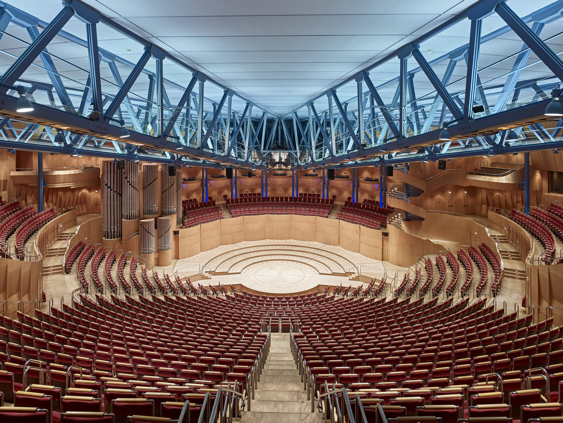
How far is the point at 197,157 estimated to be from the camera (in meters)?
12.3

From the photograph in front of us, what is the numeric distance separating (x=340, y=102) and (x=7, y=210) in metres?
15.3

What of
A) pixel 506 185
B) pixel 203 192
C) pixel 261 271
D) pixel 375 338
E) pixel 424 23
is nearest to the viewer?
pixel 424 23

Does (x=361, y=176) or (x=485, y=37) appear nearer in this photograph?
(x=485, y=37)

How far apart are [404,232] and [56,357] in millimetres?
18558

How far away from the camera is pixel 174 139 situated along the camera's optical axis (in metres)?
11.1

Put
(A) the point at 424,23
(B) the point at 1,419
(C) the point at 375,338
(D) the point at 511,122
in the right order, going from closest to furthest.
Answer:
(B) the point at 1,419
(D) the point at 511,122
(A) the point at 424,23
(C) the point at 375,338

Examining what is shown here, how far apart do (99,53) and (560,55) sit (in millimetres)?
7866

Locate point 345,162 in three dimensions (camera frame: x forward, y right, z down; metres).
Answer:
(17.05, 3.02, -2.33)

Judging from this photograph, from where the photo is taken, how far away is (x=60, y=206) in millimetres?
20266

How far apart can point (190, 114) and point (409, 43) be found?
1214 cm

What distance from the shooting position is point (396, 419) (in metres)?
3.90

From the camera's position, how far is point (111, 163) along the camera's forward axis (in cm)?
1916

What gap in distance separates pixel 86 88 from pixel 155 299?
8.24 metres

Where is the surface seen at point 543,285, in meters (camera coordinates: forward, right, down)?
(10.45, 7.60, 2.14)

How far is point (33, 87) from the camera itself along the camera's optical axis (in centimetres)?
491

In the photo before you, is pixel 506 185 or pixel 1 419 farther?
pixel 506 185

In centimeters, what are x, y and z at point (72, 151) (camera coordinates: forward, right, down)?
(1066, -621, -177)

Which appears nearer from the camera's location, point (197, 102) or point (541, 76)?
point (541, 76)

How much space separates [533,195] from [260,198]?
19.6 metres

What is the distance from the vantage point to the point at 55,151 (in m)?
10.4

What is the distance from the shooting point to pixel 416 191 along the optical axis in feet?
71.9

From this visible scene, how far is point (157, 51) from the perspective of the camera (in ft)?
23.7
